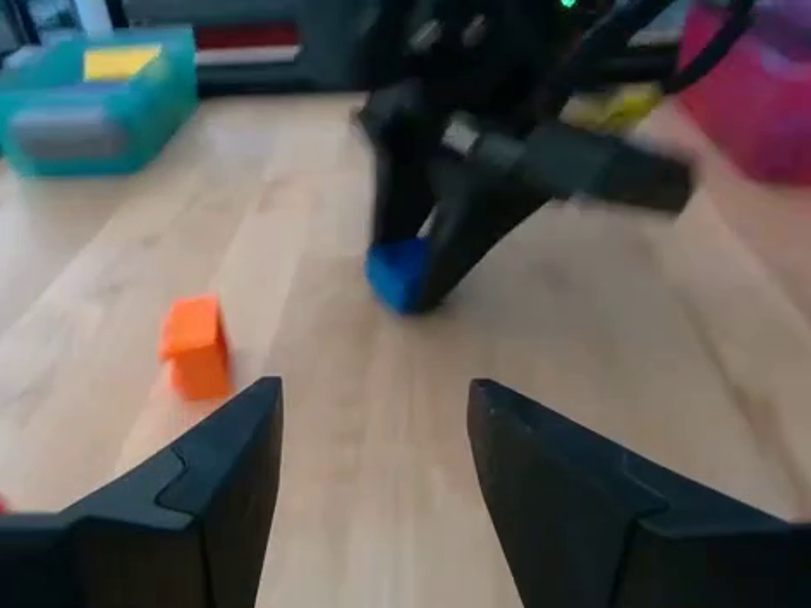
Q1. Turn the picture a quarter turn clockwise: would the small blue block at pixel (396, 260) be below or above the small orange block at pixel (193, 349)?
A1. Below.

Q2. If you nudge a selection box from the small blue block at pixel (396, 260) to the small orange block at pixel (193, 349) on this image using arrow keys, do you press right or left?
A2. Left.

